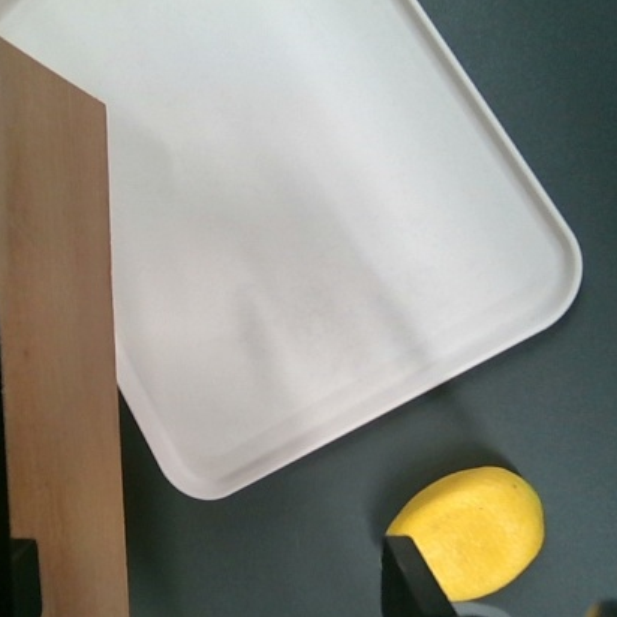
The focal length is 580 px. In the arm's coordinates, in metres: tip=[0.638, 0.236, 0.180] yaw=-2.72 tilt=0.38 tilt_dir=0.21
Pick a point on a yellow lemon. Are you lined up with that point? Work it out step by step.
Yellow lemon: at (476, 520)
Going straight down, the gripper lands at: (347, 422)
Offset right in the picture ≈ 0.069 m
Offset up in the picture ≈ -0.039 m
Picture right, in the arm's axes = (cos(yaw), sin(yaw)) = (cos(-2.72), sin(-2.72)) = (-0.912, -0.409)
Picture up, in the arm's axes = (-sin(yaw), cos(yaw)) = (0.409, -0.912)
Move = offset right × picture right + offset up × picture up = 0.069 × (-0.912, -0.409) + (-0.039) × (0.409, -0.912) = (-0.079, 0.007) m
New position = tip + move = (0.638, 0.236) + (-0.079, 0.007) = (0.559, 0.243) m
Length of the move = √((-0.079)² + 0.007²) = 0.079 m
Lined up (within 0.02 m)? 0.079 ≥ 0.02, so no
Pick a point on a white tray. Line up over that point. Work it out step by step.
White tray: at (336, 235)
Going straight down, the gripper lands at: (347, 422)
Offset right in the picture ≈ -0.006 m
Offset up in the picture ≈ 0.107 m
Picture right, in the arm's axes = (cos(yaw), sin(yaw)) = (cos(-2.72), sin(-2.72)) = (-0.912, -0.409)
Picture up, in the arm's axes = (-sin(yaw), cos(yaw)) = (0.409, -0.912)
Move = offset right × picture right + offset up × picture up = -0.006 × (-0.912, -0.409) + 0.107 × (0.409, -0.912) = (0.049, -0.095) m
New position = tip + move = (0.638, 0.236) + (0.049, -0.095) = (0.687, 0.141) m
Length of the move = √(0.049² + (-0.095)²) = 0.107 m
Lined up before moving (within 0.02 m)? 0.107 ≥ 0.02, so no
